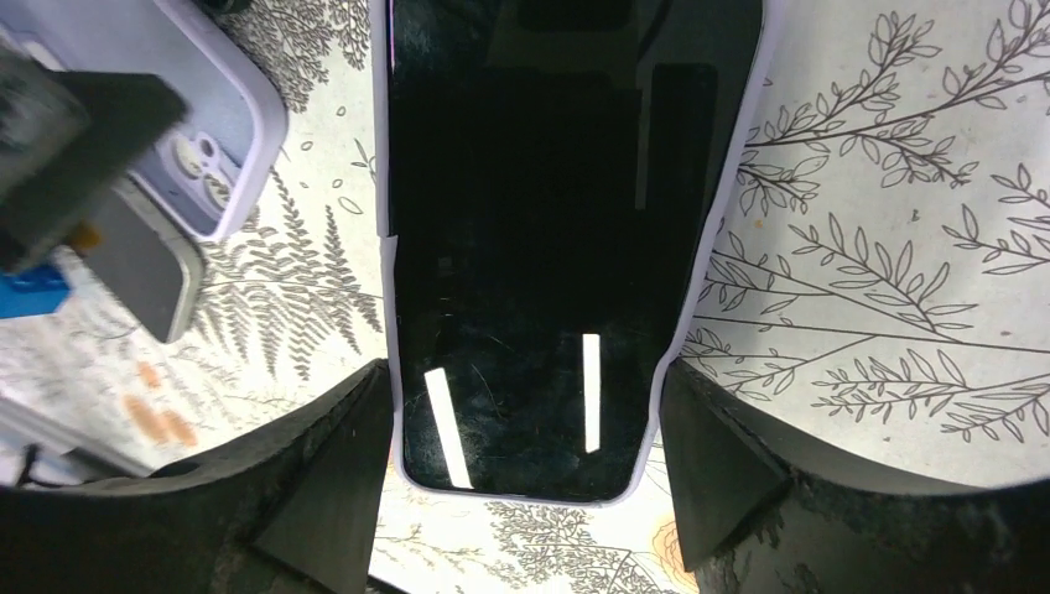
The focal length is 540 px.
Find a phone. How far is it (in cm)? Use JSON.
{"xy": [562, 108], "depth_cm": 10.9}
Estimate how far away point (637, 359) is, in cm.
13.3
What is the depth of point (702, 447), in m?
0.108
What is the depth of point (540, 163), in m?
0.114
